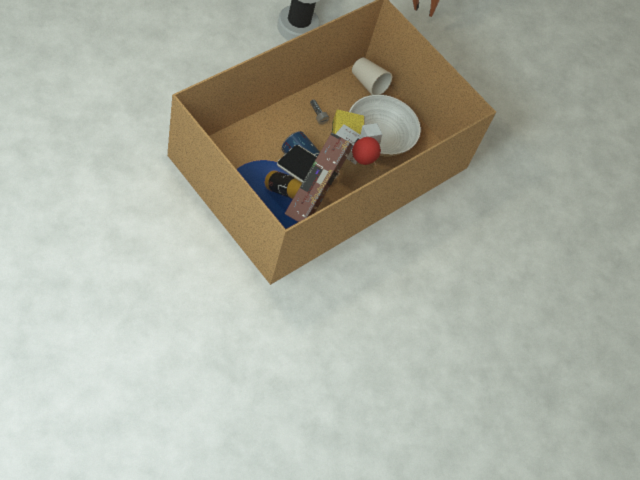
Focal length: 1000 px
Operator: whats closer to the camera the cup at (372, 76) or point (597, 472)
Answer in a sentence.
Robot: The closer one is point (597, 472).
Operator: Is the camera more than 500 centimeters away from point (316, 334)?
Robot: no
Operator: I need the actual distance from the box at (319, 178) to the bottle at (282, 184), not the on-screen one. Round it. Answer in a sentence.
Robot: I'd say 14 centimeters.
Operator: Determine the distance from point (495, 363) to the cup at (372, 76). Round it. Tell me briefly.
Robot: Roughly 75 centimeters.
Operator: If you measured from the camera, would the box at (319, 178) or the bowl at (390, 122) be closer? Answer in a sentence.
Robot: It looks like the box is nearer.
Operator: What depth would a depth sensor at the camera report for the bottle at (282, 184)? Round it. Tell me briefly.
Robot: About 222 centimeters from the camera.
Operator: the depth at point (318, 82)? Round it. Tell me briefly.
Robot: 249 centimeters from the camera.
